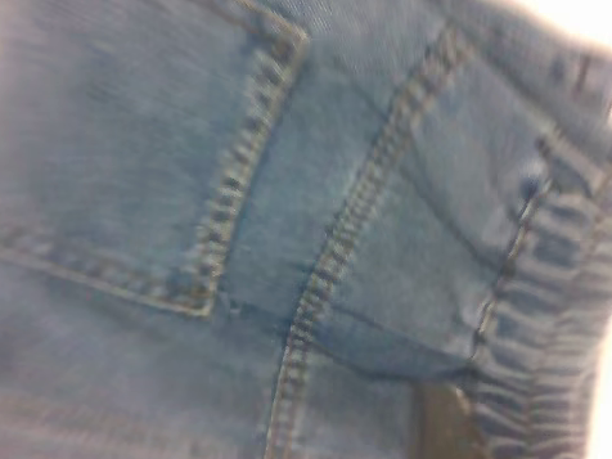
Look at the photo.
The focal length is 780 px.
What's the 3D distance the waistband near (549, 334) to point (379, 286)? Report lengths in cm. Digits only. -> 7.3
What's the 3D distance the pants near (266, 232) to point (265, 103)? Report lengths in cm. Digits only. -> 5.1
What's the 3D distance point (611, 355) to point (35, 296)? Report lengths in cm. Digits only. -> 24.1
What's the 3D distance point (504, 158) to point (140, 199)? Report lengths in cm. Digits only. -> 14.6
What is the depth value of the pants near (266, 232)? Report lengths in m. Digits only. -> 0.315
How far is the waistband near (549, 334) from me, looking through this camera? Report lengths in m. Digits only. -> 0.325
